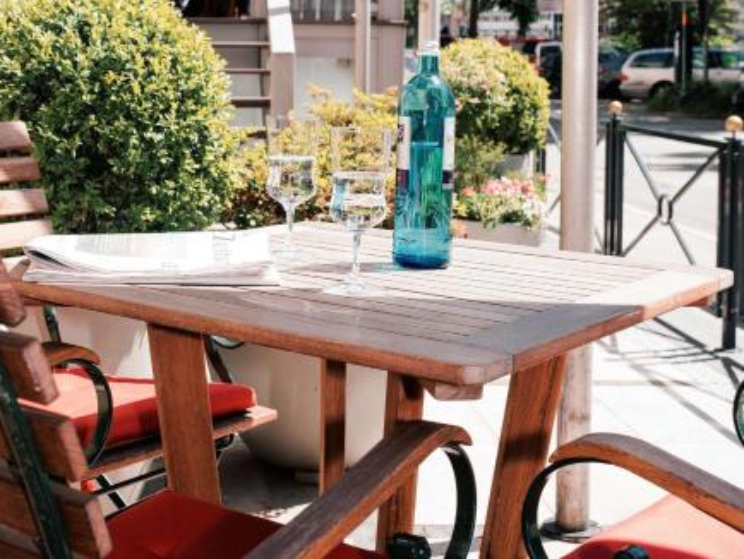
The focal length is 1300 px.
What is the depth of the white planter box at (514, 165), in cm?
1011.7
